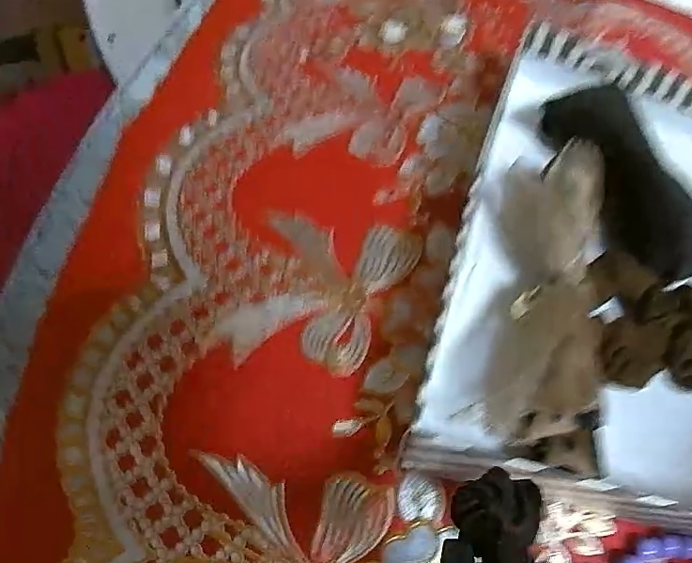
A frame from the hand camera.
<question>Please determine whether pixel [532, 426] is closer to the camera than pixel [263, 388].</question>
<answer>Yes</answer>
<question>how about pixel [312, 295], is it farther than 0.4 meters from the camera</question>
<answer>No</answer>
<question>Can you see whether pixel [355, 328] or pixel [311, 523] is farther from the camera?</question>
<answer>Pixel [355, 328]</answer>
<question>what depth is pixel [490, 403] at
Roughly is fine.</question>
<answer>0.18 meters</answer>
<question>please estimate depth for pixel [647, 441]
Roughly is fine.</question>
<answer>0.19 meters</answer>
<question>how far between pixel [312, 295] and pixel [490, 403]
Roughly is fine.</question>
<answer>0.08 meters</answer>
